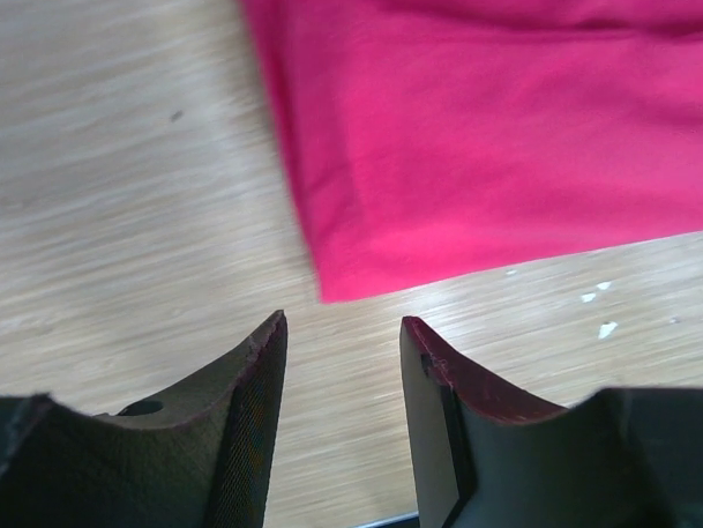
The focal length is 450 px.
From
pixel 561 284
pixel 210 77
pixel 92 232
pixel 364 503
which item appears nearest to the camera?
pixel 210 77

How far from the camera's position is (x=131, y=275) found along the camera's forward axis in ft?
0.65

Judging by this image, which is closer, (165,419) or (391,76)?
(165,419)

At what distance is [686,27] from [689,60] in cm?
1.3

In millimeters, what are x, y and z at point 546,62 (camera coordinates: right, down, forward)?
(70, -72, 160)

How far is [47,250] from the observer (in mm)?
182

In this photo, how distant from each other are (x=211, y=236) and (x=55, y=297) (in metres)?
0.08

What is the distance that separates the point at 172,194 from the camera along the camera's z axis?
0.571ft

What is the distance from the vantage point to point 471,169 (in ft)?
0.60

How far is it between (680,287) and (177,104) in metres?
0.28

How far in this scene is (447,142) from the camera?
0.575ft

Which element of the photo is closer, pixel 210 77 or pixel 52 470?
pixel 52 470

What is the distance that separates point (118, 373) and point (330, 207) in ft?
0.49

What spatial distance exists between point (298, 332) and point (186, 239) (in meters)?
0.08

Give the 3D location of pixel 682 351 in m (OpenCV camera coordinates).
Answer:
(0.234, 0.062, 0.313)

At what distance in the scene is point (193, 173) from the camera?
0.17 meters

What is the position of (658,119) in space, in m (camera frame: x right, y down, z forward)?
(0.125, -0.059, 0.181)

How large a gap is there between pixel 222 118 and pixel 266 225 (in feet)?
0.16

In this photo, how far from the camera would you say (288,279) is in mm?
212

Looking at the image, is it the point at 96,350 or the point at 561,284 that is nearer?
the point at 96,350

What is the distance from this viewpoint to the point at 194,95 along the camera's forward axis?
0.496ft

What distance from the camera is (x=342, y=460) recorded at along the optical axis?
342 mm

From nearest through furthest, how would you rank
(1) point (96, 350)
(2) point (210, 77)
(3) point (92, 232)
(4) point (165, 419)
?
(4) point (165, 419) → (2) point (210, 77) → (3) point (92, 232) → (1) point (96, 350)
